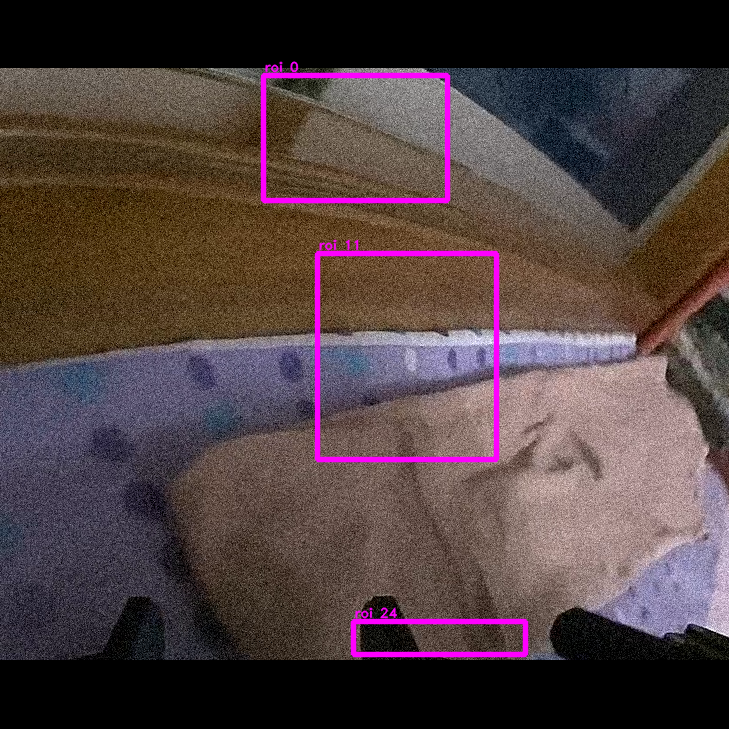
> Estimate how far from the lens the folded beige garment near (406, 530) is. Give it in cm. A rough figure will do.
From the viewpoint of this photo, the folded beige garment near (406, 530) is 19 centimeters away.
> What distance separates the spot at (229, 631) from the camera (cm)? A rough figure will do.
The depth at the spot at (229, 631) is 13 centimeters.
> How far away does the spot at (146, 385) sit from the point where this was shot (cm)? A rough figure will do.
The photo places the spot at (146, 385) at a depth of 17 centimeters.
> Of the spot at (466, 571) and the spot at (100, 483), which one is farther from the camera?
Measured from the camera, the farther of the spot at (100, 483) and the spot at (466, 571) is the spot at (466, 571).
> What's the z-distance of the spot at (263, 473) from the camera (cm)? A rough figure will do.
The z-distance from the camera to the spot at (263, 473) is 16 centimeters.
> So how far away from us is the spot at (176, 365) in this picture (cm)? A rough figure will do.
Seen from the camera, the spot at (176, 365) lies at a depth of 18 centimeters.
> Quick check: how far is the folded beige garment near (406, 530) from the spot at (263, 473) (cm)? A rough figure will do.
Between the folded beige garment near (406, 530) and the spot at (263, 473), the distance is 6 centimeters.
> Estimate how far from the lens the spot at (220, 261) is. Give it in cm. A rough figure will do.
The depth of the spot at (220, 261) is 17 centimeters.
